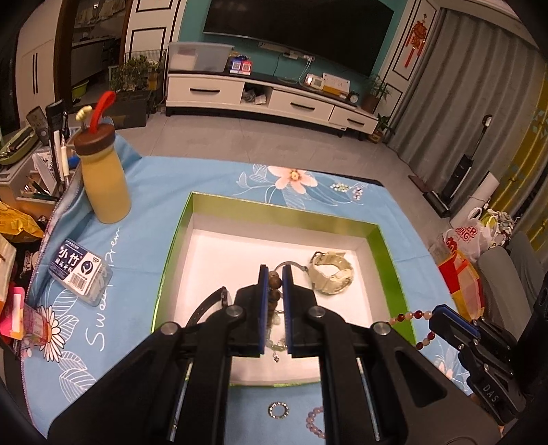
Camera distance of the spot at pixel (222, 248), in centimetres? Number only. 28
The spot at pixel (248, 311) closer than the spot at pixel (175, 115)? (Y/N) Y
From where the camera stands, is the spot at pixel (399, 153) or the spot at pixel (134, 86) closer? spot at pixel (134, 86)
What's the distance from my viewpoint to the spot at pixel (256, 49), in centimetres? Number only. 142
Find the distance between the spot at pixel (399, 153) and the spot at pixel (357, 275). Measure in centimetres. Number only. 262
